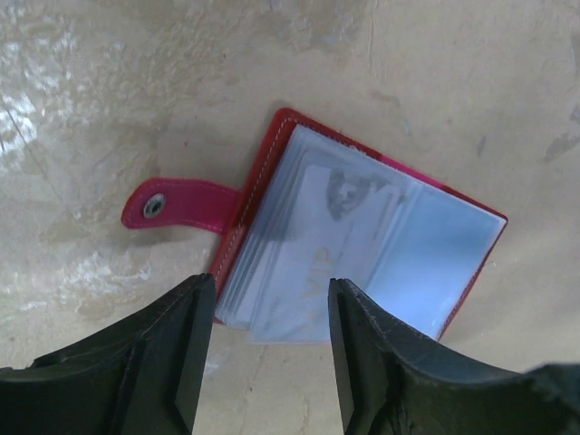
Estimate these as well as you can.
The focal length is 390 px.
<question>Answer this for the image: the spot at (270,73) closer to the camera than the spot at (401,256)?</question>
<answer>yes</answer>
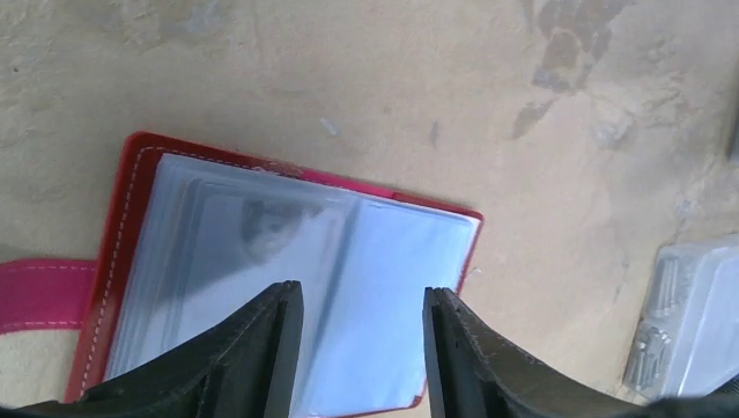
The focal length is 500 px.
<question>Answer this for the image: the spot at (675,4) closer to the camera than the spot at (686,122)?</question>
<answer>yes</answer>
